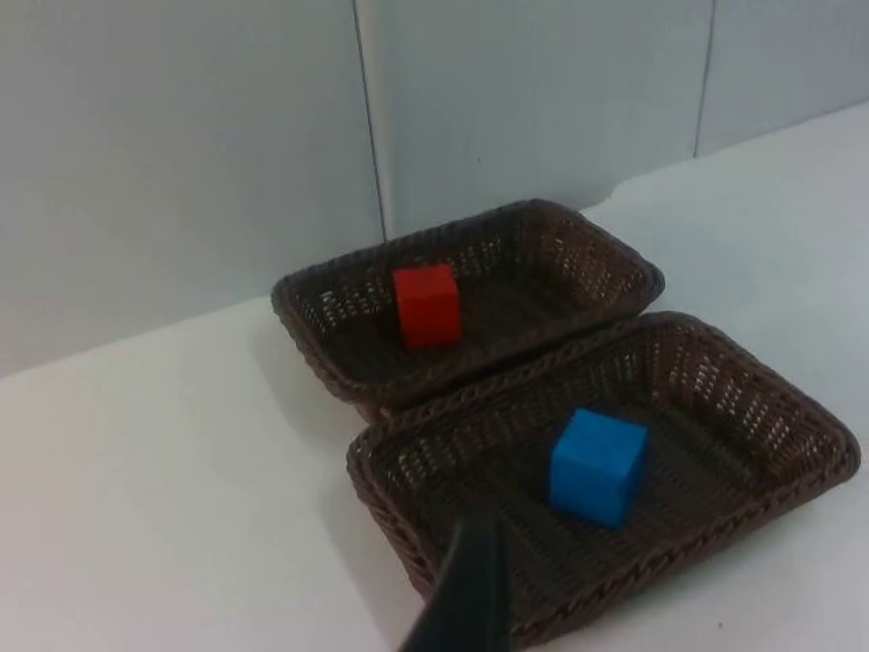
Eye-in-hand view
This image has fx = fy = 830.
(1) Could you tell me the width of the red cube at (427, 292)? Answer in cm. Round it.
Solution: Approx. 5 centimeters.
(2) Measure the red cube at (427, 292) to the blue cube at (595, 469), straight line. Answer in cm. Round it.
Solution: Approx. 22 centimeters.
